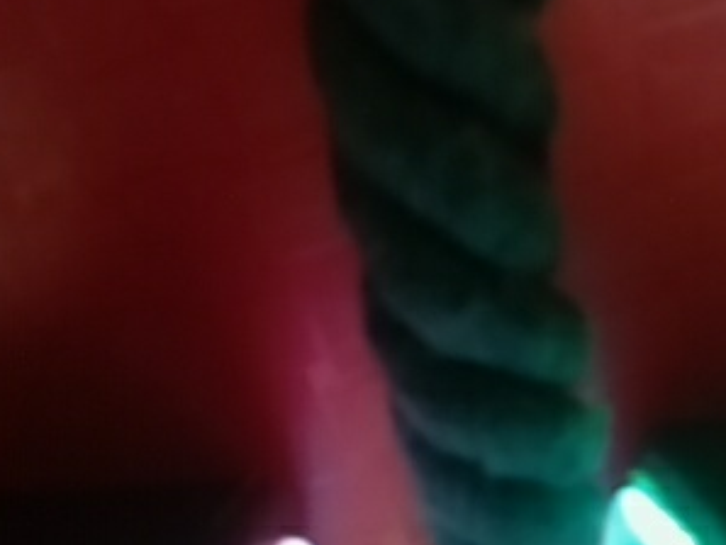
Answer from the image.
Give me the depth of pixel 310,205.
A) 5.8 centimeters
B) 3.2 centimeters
A
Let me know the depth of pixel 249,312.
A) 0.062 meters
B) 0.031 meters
A
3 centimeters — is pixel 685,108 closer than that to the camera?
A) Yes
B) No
B
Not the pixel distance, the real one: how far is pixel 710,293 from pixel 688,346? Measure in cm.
0.4 centimeters
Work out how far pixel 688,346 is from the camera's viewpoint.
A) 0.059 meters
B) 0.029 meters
A
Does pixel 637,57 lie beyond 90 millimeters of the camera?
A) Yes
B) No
B
